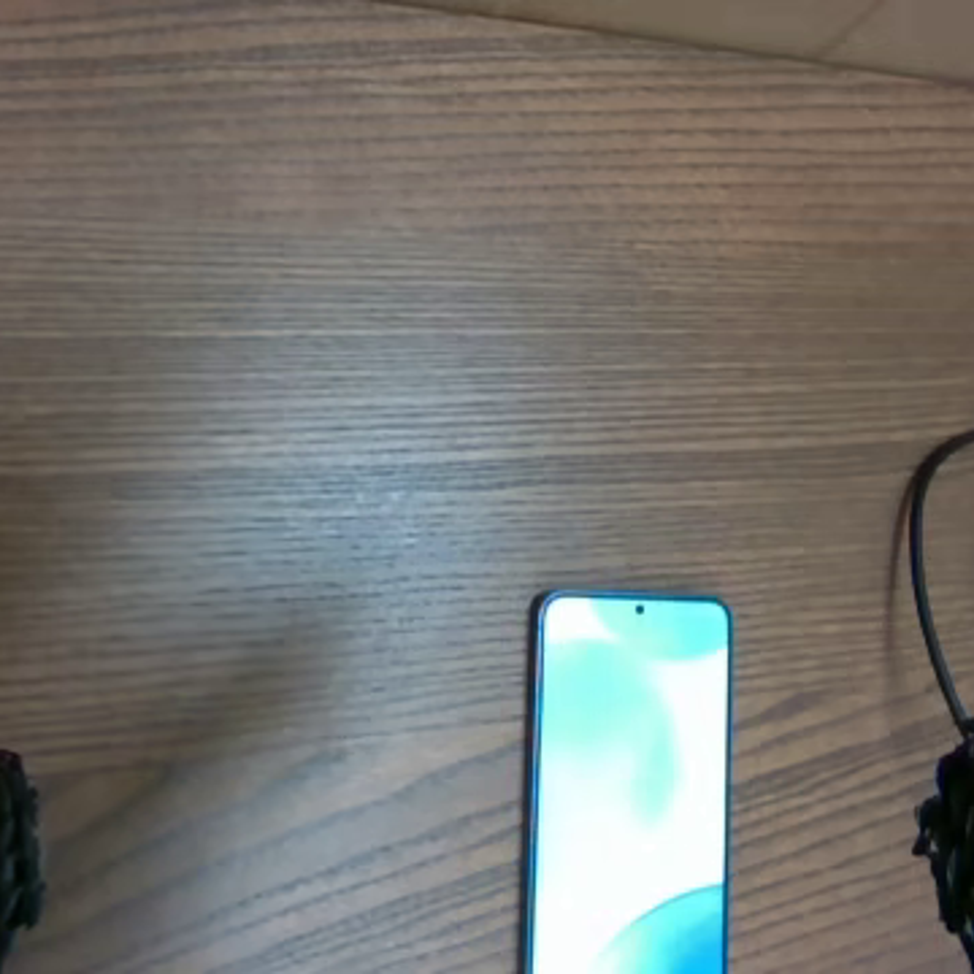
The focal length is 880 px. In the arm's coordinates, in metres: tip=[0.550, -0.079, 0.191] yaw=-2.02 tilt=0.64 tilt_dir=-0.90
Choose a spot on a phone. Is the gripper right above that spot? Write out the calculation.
Phone: at (634, 650)
Spot straight below the gripper: (265, 656)
Error right in the image ≈ 0.126 m
Error up in the image ≈ 0.002 m
Image right, in the arm's axes = (cos(yaw), sin(yaw)) = (cos(-2.02), sin(-2.02)) = (-0.434, -0.901)
Image up, in the arm's axes = (-sin(yaw), cos(yaw)) = (0.901, -0.434)
Move = error right · image right + error up · image up = 0.126 · (-0.434, -0.901) + 0.002 · (0.901, -0.434) = (-0.053, -0.114) m
Goal = tip + move = (0.550, -0.079) + (-0.053, -0.114) = (0.497, -0.193) m
Length of the move = √((-0.053)² + (-0.114)²) = 0.126 m
Lined up (within 0.02 m)? 0.126 ≥ 0.02, so no
